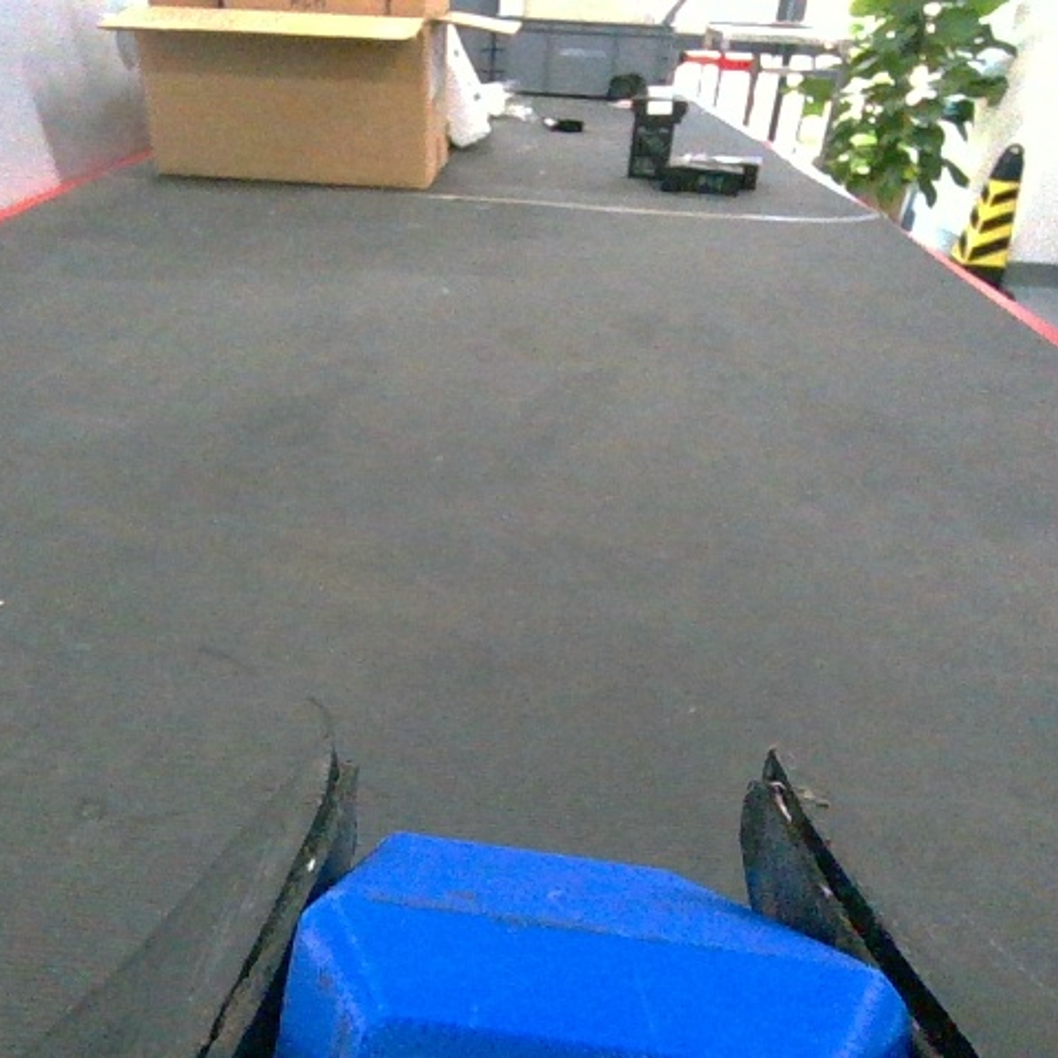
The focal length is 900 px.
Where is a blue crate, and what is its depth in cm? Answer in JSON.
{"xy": [452, 948], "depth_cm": 6.7}
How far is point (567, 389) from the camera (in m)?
0.770
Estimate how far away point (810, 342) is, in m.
0.906
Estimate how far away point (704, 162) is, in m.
1.596
